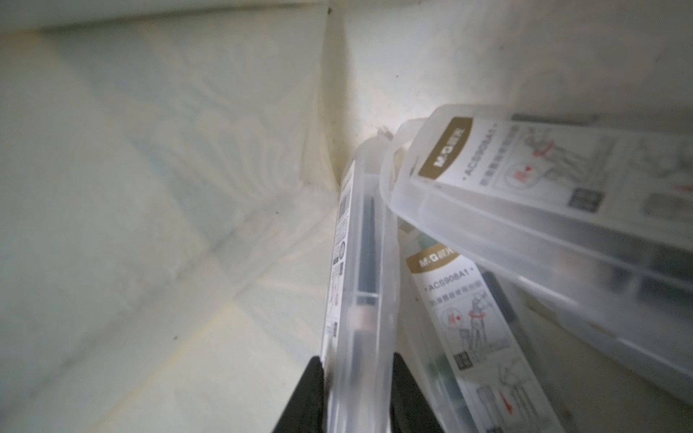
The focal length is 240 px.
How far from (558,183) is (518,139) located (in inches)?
0.66

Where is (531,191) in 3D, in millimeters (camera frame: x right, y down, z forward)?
(47, -8, 63)

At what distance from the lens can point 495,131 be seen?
2.93 inches

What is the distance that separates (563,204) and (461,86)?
0.166 ft

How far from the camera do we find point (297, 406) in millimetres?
68

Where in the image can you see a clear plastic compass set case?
[360, 262]

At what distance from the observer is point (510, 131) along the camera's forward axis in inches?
2.85

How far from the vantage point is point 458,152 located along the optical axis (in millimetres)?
78

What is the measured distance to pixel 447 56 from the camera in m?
0.084

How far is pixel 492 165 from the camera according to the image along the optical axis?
7.1 centimetres

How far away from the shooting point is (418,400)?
7.0 centimetres

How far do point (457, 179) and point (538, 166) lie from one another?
2.0 cm

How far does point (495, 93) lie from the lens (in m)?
0.082

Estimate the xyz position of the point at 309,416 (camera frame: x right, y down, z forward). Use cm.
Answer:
(-1.1, 5.0, 6.7)

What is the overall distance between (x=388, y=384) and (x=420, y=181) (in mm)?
65
